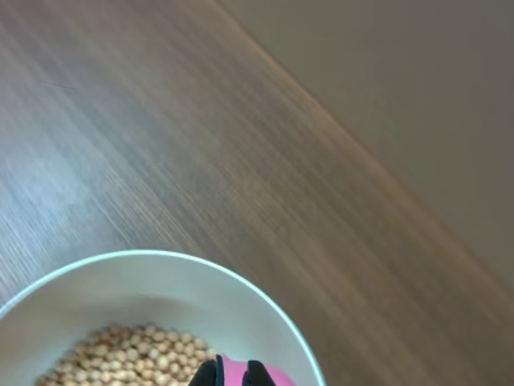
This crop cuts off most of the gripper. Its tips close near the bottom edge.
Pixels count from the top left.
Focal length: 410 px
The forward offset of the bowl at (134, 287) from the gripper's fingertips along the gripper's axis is 122 millimetres.
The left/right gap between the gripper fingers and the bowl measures 56 millimetres left.
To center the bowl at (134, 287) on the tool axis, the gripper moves 56 millimetres left and 53 millimetres down.
